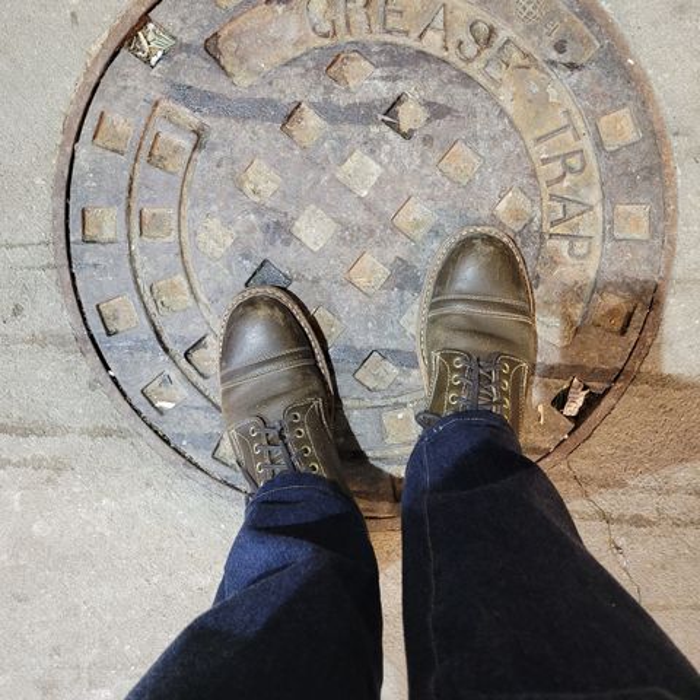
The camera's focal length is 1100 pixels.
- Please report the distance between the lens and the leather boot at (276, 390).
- About 107 cm
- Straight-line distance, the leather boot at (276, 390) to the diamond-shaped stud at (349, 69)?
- About 31 cm
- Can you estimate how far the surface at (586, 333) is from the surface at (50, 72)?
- About 58 cm
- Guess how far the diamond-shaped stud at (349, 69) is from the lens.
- About 104 cm
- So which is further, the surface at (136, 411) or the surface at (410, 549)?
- The surface at (136, 411)
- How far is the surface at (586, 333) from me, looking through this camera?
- About 106 cm
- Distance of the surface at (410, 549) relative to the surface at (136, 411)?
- About 33 cm
